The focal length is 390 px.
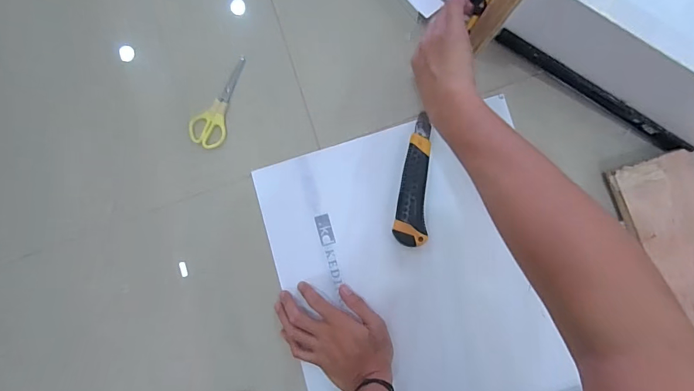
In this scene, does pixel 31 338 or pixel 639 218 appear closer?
pixel 639 218

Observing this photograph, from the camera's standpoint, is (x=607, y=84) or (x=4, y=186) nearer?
(x=607, y=84)

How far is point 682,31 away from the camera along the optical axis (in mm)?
435

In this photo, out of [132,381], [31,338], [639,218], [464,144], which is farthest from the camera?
[132,381]

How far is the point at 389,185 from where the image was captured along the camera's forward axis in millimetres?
487

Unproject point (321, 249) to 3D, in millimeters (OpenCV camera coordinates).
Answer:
(-32, 68, 495)

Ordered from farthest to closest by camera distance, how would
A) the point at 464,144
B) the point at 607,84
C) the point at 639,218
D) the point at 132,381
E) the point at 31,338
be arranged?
the point at 132,381
the point at 31,338
the point at 607,84
the point at 639,218
the point at 464,144

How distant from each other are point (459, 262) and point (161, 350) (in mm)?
574

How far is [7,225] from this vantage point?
2.049ft

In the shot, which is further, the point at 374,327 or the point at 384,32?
the point at 384,32

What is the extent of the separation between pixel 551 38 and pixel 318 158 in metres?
0.33

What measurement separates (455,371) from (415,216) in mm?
191

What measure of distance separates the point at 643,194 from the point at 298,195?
0.39m

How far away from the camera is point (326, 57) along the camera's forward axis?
513 mm

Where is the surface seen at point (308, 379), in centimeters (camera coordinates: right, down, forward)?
(-4.9, 23.3, 49.5)

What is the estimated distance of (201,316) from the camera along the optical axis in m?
0.78

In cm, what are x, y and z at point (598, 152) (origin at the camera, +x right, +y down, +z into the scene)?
(29.8, -5.0, 46.3)

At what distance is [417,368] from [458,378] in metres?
0.05

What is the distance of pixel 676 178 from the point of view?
16.38 inches

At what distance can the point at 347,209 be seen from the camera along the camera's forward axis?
49.6 centimetres

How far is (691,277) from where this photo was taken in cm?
41.1

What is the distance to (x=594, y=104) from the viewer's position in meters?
0.45

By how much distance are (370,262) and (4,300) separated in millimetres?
545
